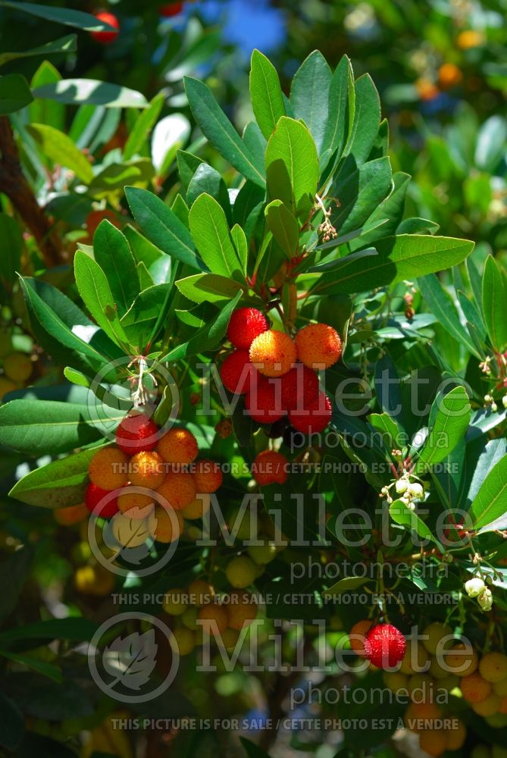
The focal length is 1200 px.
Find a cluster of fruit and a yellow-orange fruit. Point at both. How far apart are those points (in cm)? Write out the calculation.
Cluster of fruit: at (148, 480), depth ≈ 53.1 cm
Yellow-orange fruit: at (273, 353), depth ≈ 52.5 cm
Gap across the image ≈ 7.9 cm
Depth gap = 53.1 - 52.5 = 0.6 cm
Distance = √(gap across the image² + depth gap²) = √(7.9² + 0.6²) = 7.9 cm
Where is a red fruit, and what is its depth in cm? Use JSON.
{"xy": [264, 401], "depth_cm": 54.8}
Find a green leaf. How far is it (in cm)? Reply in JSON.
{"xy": [394, 263], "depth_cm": 55.6}
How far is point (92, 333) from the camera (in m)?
0.56
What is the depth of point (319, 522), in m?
0.60
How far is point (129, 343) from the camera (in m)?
0.55
